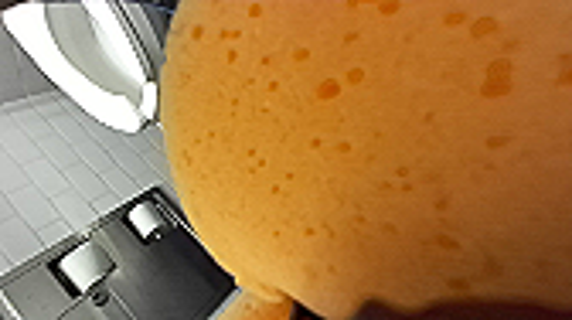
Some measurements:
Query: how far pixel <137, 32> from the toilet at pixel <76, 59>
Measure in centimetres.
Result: 31.5 centimeters
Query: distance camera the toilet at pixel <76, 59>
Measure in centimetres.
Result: 77.8 centimeters
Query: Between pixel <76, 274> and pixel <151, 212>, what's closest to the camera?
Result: pixel <76, 274>
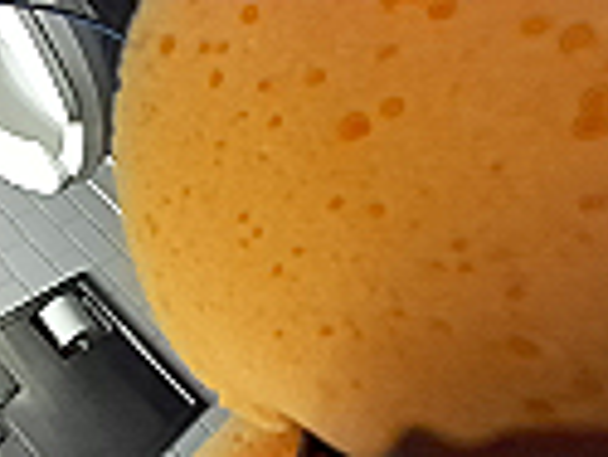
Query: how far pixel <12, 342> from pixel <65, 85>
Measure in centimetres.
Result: 63.8 centimeters
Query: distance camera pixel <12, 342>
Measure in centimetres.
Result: 90.0 centimeters
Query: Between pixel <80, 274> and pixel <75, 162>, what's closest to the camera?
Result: pixel <75, 162>
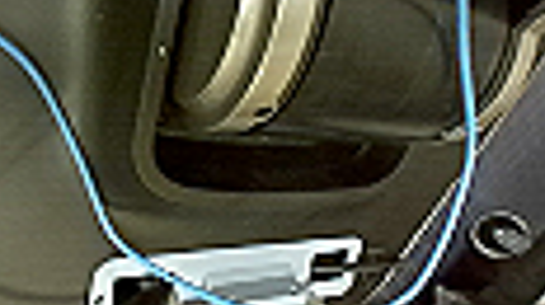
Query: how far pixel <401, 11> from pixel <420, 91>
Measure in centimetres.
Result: 4.4 centimeters
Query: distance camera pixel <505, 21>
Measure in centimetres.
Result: 21.9 centimeters
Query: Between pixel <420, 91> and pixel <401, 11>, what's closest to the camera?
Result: pixel <401, 11>
